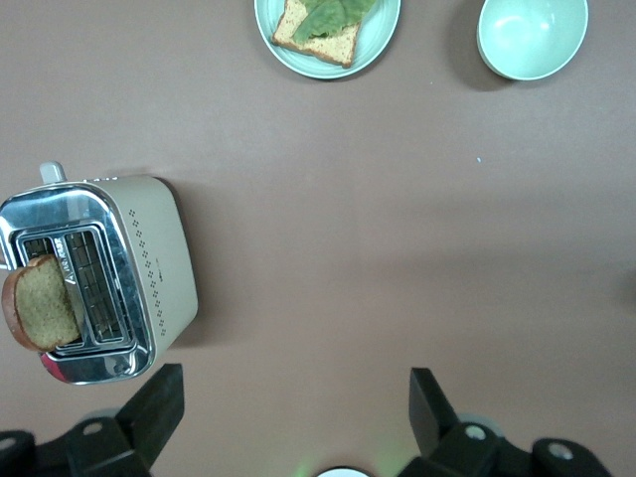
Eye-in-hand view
What's the along-axis gap between the gripper tips and the toaster at (113,234)?
279 millimetres
Should the TCP slide left or right to align with the toaster at (113,234)?
left
In the wrist camera image, does the gripper need to move up or down to point straight at the toaster at (113,234)?
up
